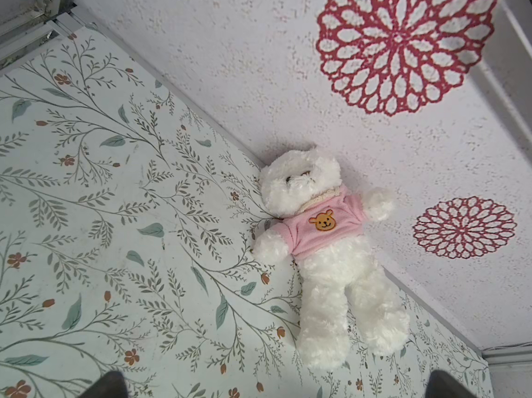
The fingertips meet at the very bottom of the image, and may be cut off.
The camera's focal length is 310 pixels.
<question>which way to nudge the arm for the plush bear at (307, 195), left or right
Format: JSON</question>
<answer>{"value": "right"}</answer>
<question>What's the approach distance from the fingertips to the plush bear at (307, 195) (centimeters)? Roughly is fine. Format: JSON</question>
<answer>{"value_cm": 36}</answer>
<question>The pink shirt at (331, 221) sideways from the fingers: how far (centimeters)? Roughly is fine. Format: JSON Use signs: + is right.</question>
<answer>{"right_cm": 7}</answer>
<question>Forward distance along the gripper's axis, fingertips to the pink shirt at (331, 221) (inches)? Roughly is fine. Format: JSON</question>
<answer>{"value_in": 13}</answer>
